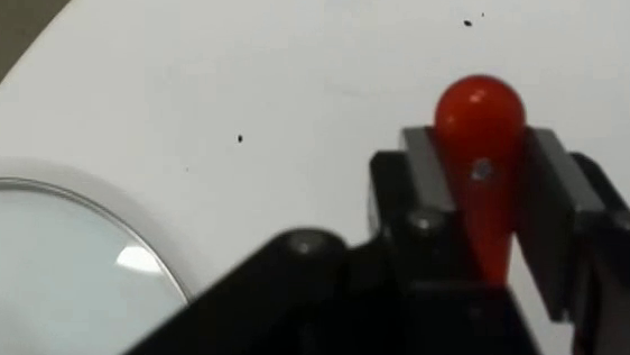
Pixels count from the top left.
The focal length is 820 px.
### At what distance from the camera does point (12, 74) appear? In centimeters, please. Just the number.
42.8

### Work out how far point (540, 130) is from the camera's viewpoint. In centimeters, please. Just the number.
16.5

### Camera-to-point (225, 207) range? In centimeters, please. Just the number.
39.1

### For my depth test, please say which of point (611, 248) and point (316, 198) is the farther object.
point (316, 198)

